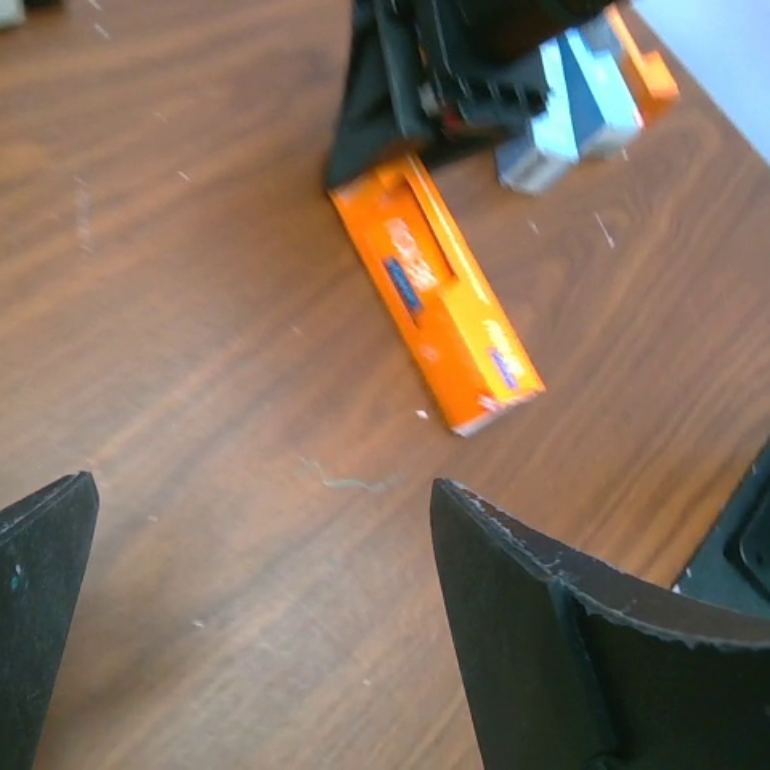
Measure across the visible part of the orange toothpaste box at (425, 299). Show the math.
Real size ≈ 5.0 cm
Opposite edges: (393, 316), (480, 271)
Size in the image = √((480 - 393)² + (316 - 271)²) = 98 px
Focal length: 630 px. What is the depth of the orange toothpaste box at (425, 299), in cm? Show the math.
Distance = focal length × real size / size in the image = 630 × 5.0 / 98 = 32.1 cm
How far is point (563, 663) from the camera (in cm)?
7.6
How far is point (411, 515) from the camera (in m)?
0.304
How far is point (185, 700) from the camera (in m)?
0.245
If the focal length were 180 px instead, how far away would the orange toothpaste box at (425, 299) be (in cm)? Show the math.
Distance = focal length × real size / size in the image = 180 × 5.0 / 98 = 9.2 cm
